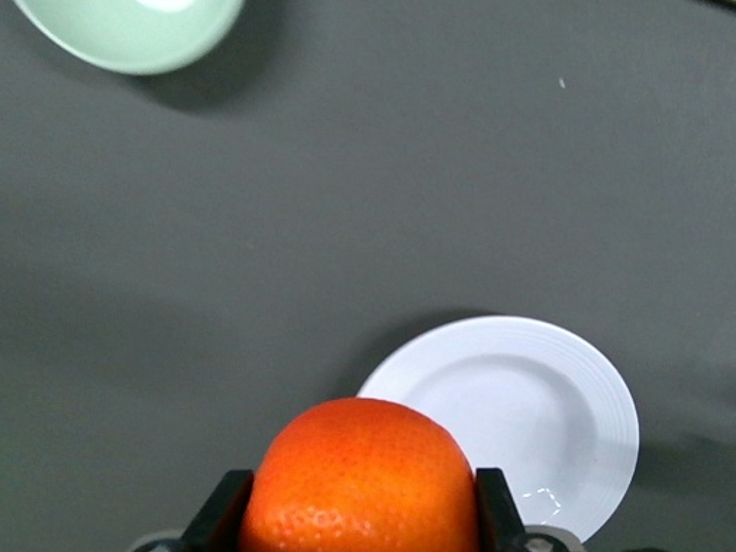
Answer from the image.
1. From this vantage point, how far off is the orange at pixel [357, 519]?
It's roughly 12.2 centimeters from the lens.
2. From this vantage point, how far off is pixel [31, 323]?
It's roughly 42.8 centimeters from the lens.
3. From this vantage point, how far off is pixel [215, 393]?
It's roughly 43.8 centimeters from the lens.
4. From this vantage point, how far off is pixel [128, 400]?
It's roughly 44.1 centimeters from the lens.
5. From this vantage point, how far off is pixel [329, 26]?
It's roughly 37.0 centimeters from the lens.
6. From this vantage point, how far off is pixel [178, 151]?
It's roughly 39.3 centimeters from the lens.
